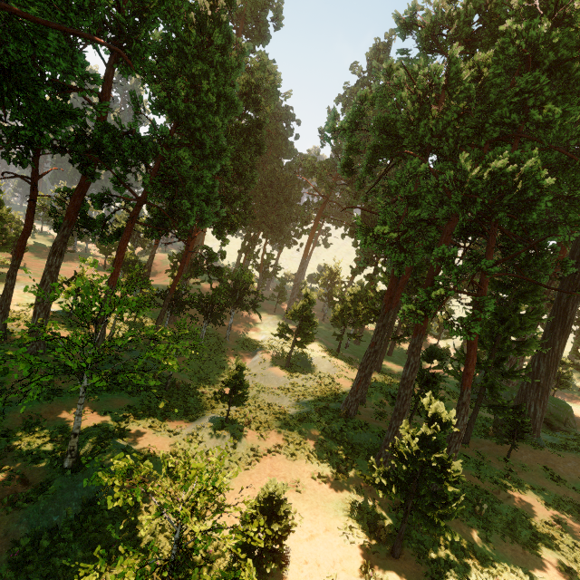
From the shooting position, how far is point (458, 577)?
10.6m

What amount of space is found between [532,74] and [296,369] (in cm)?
2790

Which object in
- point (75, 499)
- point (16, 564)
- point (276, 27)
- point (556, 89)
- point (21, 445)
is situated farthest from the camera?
point (276, 27)

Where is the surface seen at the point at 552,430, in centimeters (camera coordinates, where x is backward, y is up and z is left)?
(-2991, -1453, -2706)

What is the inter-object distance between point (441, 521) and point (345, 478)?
19.1 ft

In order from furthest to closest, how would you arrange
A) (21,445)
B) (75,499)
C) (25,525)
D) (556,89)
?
(556,89), (21,445), (75,499), (25,525)

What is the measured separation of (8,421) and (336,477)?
15.3 m

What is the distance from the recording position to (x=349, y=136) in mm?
17156

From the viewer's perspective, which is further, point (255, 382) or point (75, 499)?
point (255, 382)

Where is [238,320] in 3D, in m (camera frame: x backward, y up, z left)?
(-44.28, -4.64, 7.82)

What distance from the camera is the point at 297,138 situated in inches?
2318

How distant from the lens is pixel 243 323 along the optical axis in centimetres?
4341

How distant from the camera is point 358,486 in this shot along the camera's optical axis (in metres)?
14.1

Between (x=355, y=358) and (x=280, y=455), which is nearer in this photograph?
(x=280, y=455)

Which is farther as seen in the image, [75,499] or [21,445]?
[21,445]

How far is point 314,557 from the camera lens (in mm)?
10453

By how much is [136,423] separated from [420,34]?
1067 inches

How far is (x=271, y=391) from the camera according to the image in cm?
2469

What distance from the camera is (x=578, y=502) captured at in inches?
648

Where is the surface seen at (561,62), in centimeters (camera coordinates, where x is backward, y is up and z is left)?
(-1212, 949, -1135)

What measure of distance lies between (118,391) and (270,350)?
60.6 ft

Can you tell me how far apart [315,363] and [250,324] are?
48.2 ft

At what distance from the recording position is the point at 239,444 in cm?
1506
